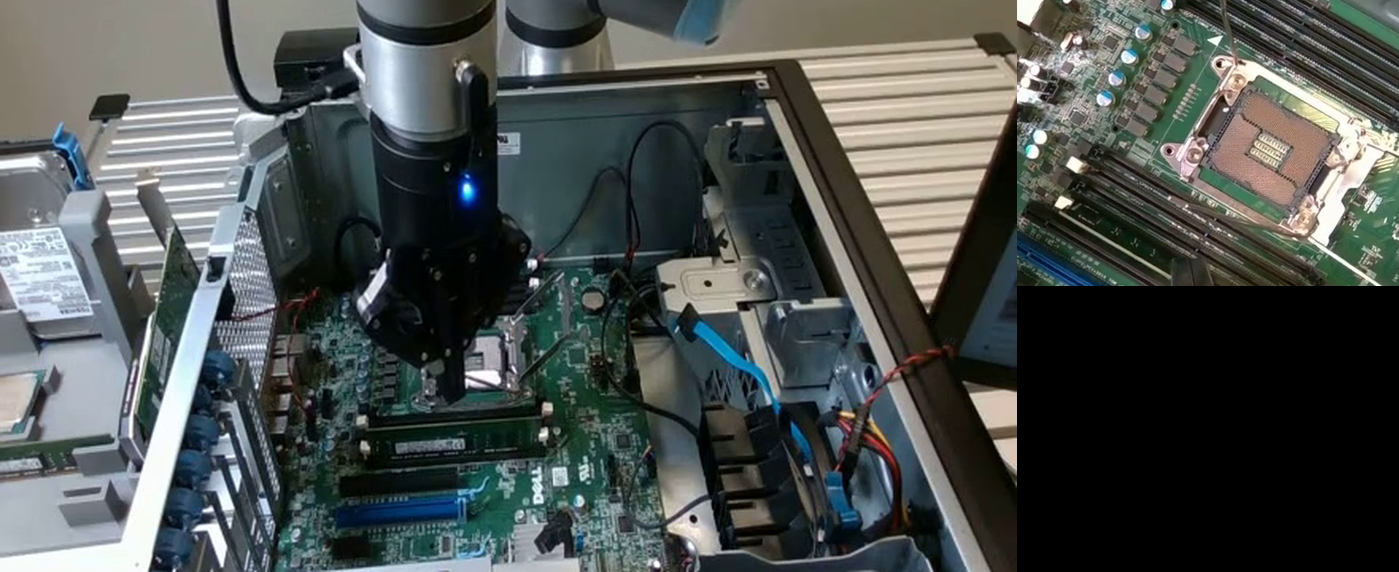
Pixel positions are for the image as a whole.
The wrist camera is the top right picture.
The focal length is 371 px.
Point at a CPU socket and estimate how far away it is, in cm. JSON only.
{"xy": [1266, 149], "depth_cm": 20.5}
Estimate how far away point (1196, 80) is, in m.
0.206
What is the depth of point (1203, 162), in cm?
20.3
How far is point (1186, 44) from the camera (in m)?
0.199
